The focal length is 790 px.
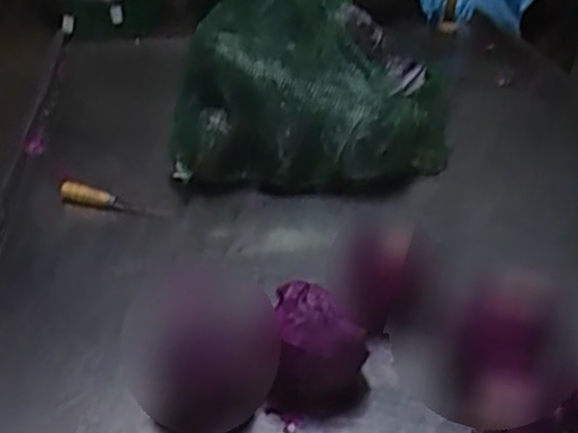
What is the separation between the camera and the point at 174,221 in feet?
3.926

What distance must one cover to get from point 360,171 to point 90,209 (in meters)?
0.422

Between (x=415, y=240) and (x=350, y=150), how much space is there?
173mm

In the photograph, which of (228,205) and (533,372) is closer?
(533,372)

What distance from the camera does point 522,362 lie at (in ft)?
2.585

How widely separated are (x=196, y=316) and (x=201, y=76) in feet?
1.446

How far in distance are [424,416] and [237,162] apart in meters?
0.566

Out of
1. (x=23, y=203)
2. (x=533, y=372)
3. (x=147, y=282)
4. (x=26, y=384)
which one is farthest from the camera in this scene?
(x=23, y=203)

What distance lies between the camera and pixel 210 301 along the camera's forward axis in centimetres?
105.7

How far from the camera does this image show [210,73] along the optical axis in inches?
49.45

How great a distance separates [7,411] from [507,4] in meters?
1.505

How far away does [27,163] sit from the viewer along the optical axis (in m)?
1.323

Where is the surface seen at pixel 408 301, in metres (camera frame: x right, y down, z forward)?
(0.163, 0.116, 1.077)

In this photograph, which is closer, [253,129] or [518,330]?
[518,330]

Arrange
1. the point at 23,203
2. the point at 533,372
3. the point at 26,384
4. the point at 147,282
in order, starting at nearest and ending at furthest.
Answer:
the point at 533,372 → the point at 26,384 → the point at 147,282 → the point at 23,203

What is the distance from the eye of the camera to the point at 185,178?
3.856 feet

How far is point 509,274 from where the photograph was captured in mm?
984

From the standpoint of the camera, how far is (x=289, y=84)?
1.202m

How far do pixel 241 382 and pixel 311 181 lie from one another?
391mm

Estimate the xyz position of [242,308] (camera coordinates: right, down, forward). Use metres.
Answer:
(-0.062, 0.121, 1.038)

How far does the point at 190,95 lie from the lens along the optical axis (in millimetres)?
1337

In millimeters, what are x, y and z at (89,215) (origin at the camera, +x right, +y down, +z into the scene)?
(-301, -1, 1191)
